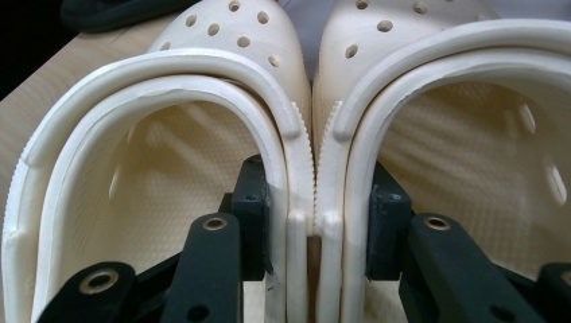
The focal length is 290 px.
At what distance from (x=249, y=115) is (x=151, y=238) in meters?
0.111

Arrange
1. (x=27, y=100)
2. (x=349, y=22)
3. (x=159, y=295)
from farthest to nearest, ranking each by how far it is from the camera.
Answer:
1. (x=27, y=100)
2. (x=349, y=22)
3. (x=159, y=295)

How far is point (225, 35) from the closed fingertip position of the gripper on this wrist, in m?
0.068

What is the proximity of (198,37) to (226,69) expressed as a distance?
0.186 feet

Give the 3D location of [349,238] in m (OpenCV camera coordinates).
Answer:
(0.017, 0.021, 0.078)

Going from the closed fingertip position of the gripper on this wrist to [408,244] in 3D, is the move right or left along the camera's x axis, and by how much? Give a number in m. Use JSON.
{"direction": "right", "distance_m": 0.021}

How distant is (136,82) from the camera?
0.280 feet

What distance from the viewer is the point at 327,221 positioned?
77 millimetres

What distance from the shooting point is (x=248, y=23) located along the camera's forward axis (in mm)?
124

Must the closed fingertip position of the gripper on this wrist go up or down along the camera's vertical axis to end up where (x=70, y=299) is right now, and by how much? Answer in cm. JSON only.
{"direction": "down", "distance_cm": 1.9}

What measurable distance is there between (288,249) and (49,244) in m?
0.076

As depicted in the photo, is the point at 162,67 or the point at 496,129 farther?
the point at 496,129

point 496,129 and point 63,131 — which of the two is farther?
point 496,129

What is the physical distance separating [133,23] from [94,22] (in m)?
0.046

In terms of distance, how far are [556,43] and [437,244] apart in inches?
2.16

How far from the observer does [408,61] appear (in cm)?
7.3

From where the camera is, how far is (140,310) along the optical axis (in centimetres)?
6.0

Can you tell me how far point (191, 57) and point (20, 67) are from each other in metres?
0.441

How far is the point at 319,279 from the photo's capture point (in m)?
0.081

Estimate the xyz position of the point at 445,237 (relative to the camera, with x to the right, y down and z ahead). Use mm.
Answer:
(36, 17, 65)

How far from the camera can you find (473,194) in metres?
0.144

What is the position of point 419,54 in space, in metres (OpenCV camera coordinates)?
(0.034, -0.027, 0.073)

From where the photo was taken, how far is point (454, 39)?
0.070m

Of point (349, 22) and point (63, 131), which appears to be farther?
point (349, 22)

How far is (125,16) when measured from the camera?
0.343 metres

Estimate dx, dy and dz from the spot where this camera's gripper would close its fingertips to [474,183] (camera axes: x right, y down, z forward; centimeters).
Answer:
(8.5, 0.5, 3.1)

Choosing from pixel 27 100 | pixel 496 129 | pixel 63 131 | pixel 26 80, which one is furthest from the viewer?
pixel 26 80
